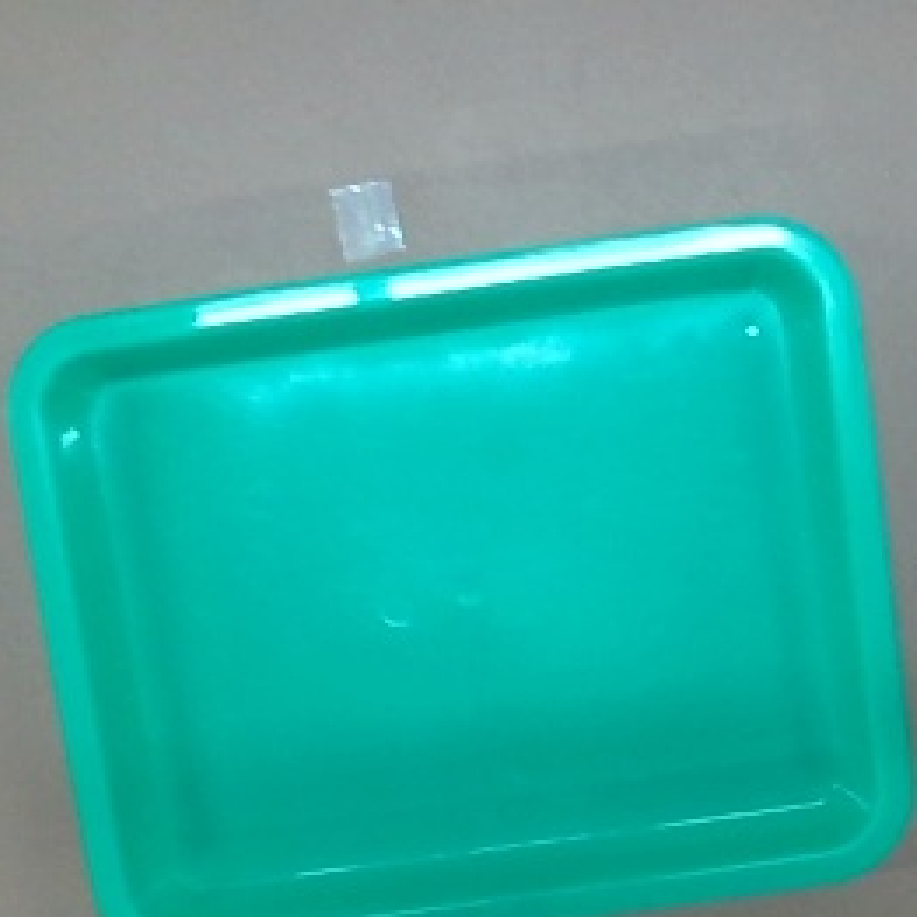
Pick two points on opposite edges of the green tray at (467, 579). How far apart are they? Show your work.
True size ≈ 32.9 cm
Opposite edges: (53, 655), (882, 538)
Size in pixels = √((882 − 53)² + (655 − 538)²) = 837 px
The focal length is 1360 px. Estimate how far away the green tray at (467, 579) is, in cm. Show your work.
Depth = focal length × true size / size in pixels = 1360 × 32.9 / 837 = 53.5 cm
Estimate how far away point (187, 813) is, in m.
0.572
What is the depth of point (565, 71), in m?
0.540
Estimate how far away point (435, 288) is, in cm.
52.8
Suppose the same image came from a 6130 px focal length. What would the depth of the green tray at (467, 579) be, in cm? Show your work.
Depth = focal length × true size / size in pixels = 6130 × 32.9 / 837 = 241.0 cm
